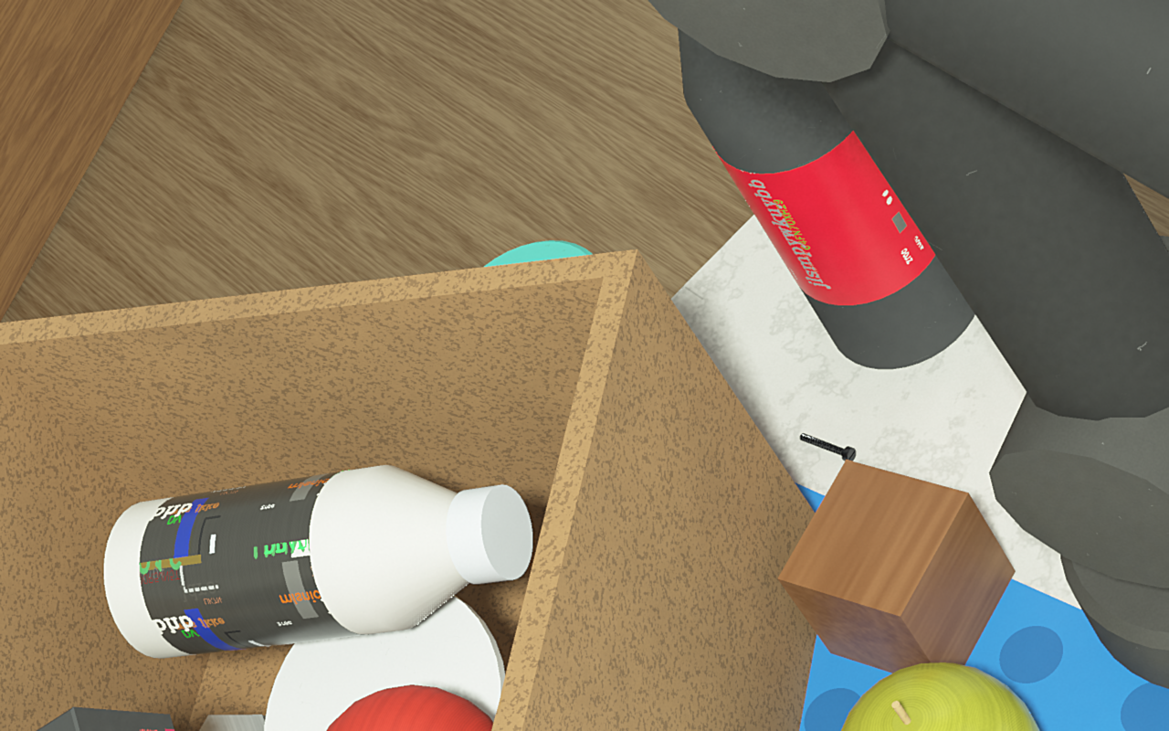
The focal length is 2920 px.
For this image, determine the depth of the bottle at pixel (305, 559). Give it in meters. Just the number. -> 0.924
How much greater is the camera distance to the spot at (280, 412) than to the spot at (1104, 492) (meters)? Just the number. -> 0.157
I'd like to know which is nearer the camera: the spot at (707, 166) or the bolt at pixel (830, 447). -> bolt at pixel (830, 447)
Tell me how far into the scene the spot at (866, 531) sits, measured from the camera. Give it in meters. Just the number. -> 0.956
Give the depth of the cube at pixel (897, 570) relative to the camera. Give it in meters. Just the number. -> 0.941
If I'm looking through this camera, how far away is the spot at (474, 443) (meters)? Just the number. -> 0.998
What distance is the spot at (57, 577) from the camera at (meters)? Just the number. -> 1.035
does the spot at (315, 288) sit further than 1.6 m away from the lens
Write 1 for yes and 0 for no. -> 0
